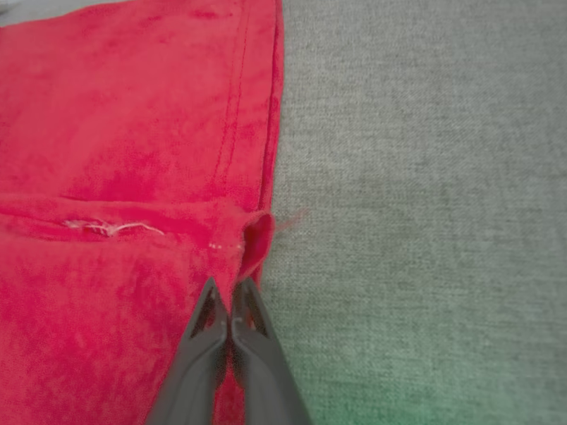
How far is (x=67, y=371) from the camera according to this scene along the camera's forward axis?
0.09m

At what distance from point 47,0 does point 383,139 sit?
262mm

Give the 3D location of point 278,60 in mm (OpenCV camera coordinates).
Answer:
(-3, -64, 154)

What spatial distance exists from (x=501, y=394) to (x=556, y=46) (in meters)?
0.13

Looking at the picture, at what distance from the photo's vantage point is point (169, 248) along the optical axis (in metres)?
0.10

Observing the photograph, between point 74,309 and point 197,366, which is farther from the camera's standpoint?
point 74,309

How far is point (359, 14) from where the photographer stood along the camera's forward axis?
168mm

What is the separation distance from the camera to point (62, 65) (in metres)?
0.17

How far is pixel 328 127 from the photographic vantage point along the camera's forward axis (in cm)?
13.4

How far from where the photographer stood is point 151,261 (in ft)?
0.33

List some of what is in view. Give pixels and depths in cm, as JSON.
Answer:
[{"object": "garment", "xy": [22, 253], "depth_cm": 10.3}]

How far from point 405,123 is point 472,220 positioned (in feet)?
0.14

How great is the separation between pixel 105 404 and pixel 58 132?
0.383ft

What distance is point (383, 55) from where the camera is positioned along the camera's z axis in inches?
5.97

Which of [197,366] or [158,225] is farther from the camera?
[158,225]

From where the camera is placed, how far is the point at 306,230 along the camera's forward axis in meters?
0.11

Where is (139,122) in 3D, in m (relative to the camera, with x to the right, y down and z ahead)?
(-0.059, -0.037, 0.139)
